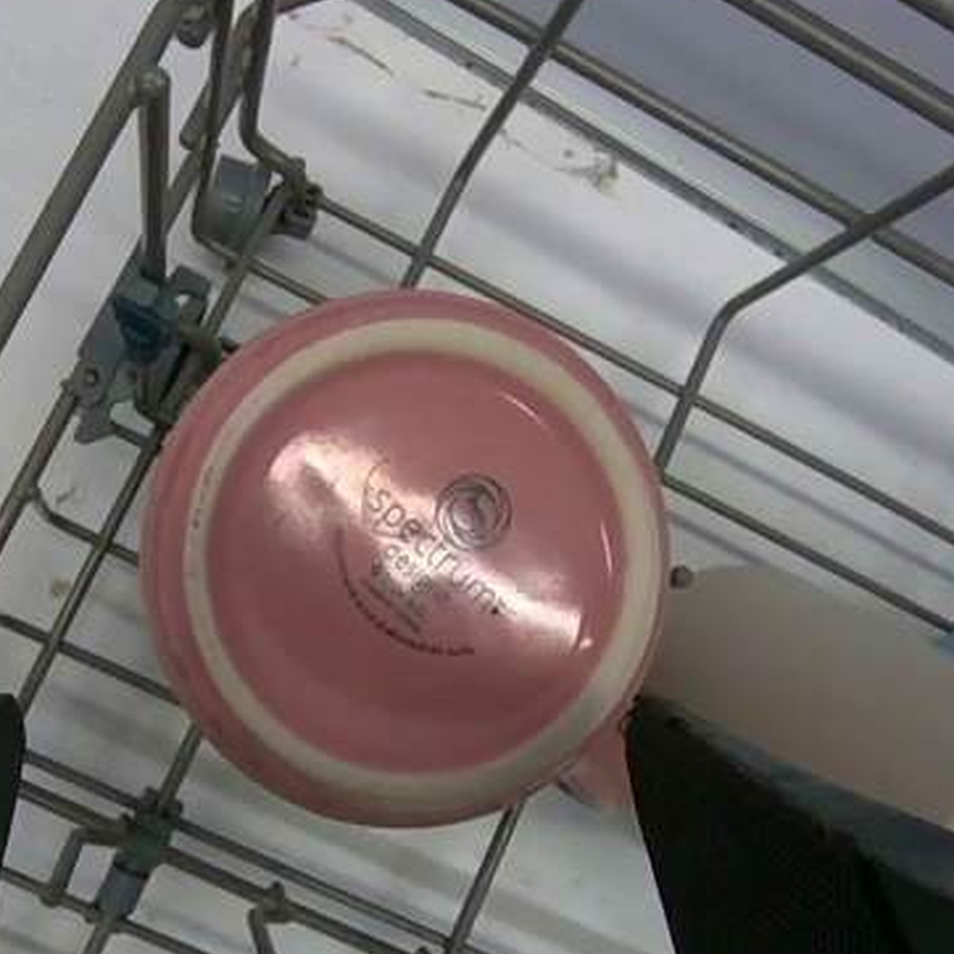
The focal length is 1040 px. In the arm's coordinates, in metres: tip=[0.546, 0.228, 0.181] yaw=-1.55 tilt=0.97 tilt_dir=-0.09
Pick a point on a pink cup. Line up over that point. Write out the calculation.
Pink cup: at (404, 552)
Where the gripper would land: (309, 689)
Error right in the image ≈ 0.014 m
Error up in the image ≈ 0.021 m
Image right, in the arm's axes = (cos(yaw), sin(yaw)) = (cos(-1.55), sin(-1.55)) = (0.021, -1.000)
Image up, in the arm's axes = (-sin(yaw), cos(yaw)) = (1.000, 0.021)
Move = error right · image right + error up · image up = 0.014 · (0.021, -1.000) + 0.021 · (1.000, 0.021) = (0.021, -0.014) m
New position = tip + move = (0.546, 0.228) + (0.021, -0.014) = (0.567, 0.214) m
Length of the move = √(0.021² + (-0.014)²) = 0.025 m
Lined up before moving (within 0.02 m)? 0.025 ≥ 0.02, so no
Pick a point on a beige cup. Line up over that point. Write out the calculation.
Beige cup: at (831, 683)
Where the gripper would land: (309, 689)
Error right in the image ≈ 0.110 m
Error up in the image ≈ -0.001 m
Image right, in the arm's axes = (cos(yaw), sin(yaw)) = (cos(-1.55), sin(-1.55)) = (0.021, -1.000)
Image up, in the arm's axes = (-sin(yaw), cos(yaw)) = (1.000, 0.021)
Move = error right · image right + error up · image up = 0.110 · (0.021, -1.000) + (-0.001) · (1.000, 0.021) = (0.001, -0.110) m
New position = tip + move = (0.546, 0.228) + (0.001, -0.110) = (0.547, 0.118) m
Length of the move = √(0.001² + (-0.110)²) = 0.110 m
Lined up before moving (within 0.02 m)? 0.110 ≥ 0.02, so no
